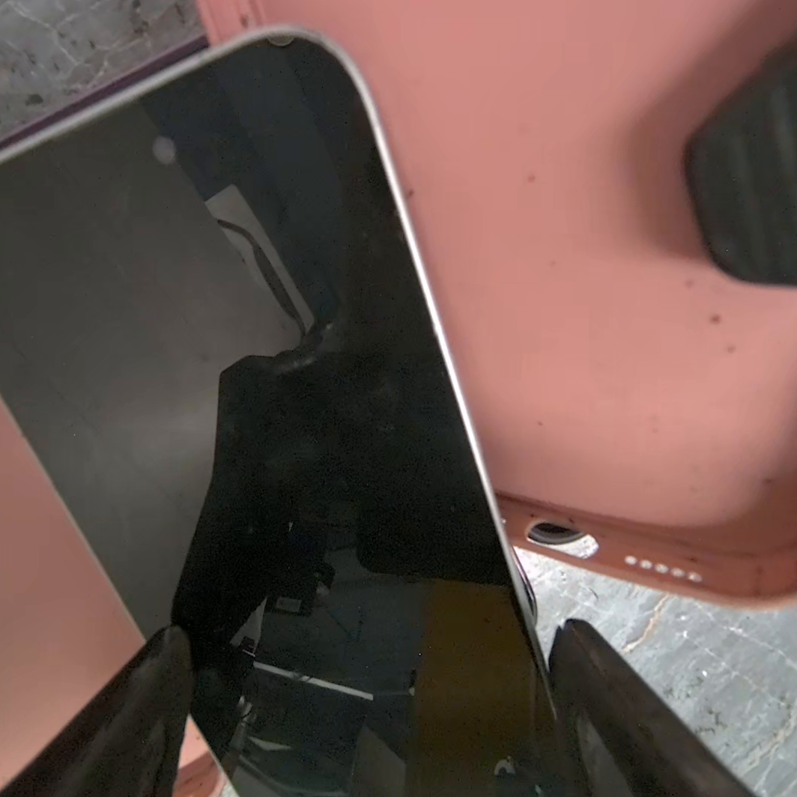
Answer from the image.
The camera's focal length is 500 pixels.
**how far is the pink case at x=685, y=422 off the gripper line vertically in the hand cam
Answer in mm.**
About 55 mm up.

**Range to the pink case at x=685, y=422 in mm?**
The pink case at x=685, y=422 sits about 63 mm away.

**How much lateral travel brings the tool tip in line with the pink case at x=685, y=422 in mm?**
My estimate is 39 mm to the right.

